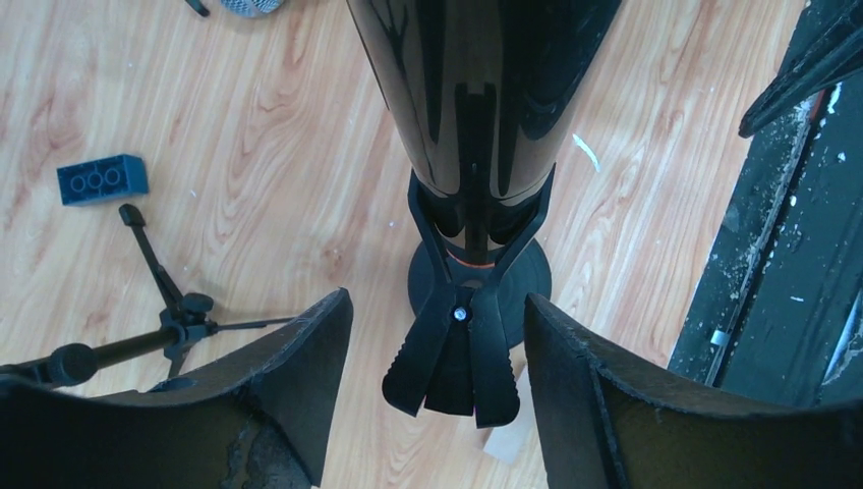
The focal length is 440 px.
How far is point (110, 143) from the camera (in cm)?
38.1
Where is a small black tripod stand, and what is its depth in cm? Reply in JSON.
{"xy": [76, 361], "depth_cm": 22.5}
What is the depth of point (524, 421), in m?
0.332
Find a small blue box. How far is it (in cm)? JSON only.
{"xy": [106, 178], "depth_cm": 35.8}
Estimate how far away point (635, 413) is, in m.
0.066
